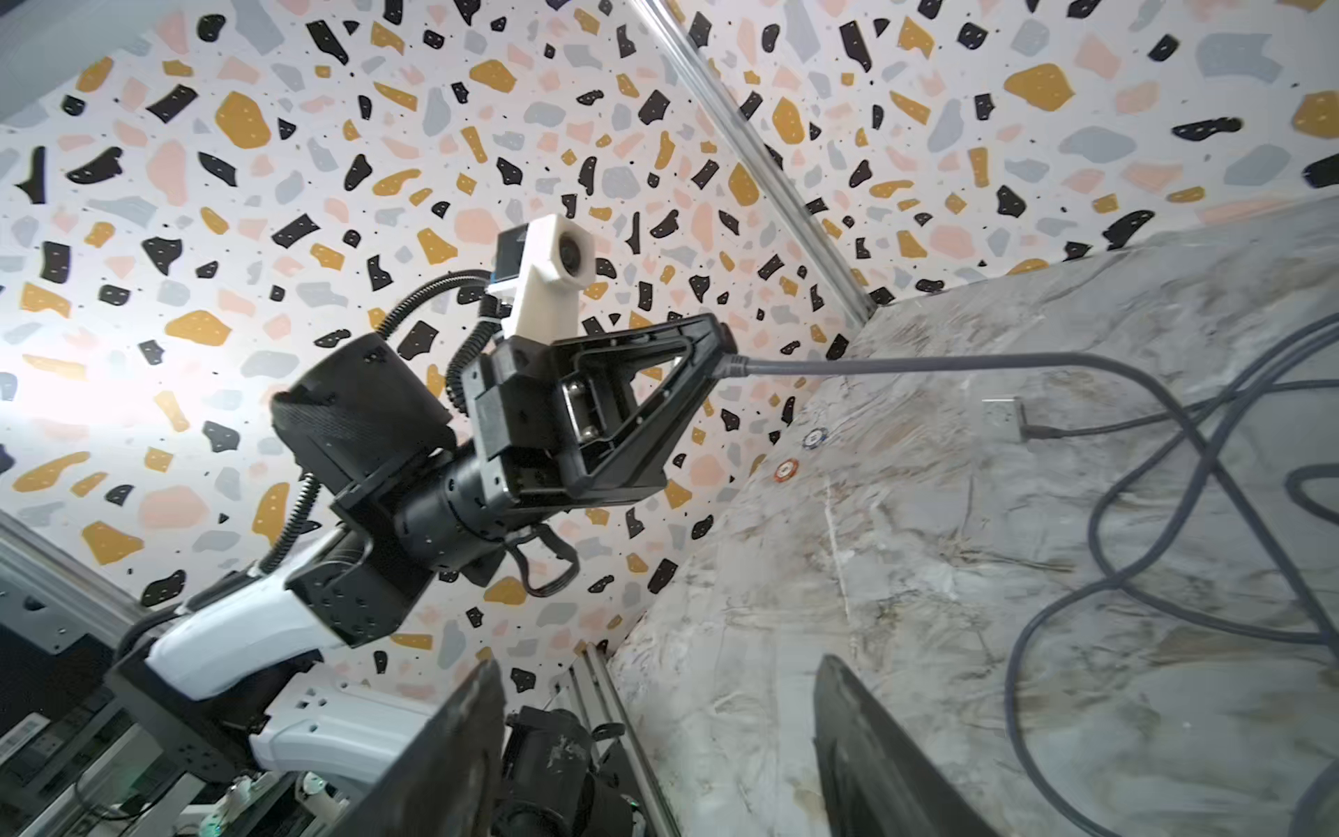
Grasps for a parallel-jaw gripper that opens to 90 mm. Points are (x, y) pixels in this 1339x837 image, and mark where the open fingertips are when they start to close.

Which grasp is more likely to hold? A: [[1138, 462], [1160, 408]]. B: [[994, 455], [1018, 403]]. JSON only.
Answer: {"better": "B", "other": "slips"}

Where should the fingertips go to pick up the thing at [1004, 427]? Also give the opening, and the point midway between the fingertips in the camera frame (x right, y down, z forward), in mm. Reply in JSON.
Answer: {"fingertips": [[994, 446], [1034, 407]], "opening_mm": 48, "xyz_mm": [329, 10, 435]}

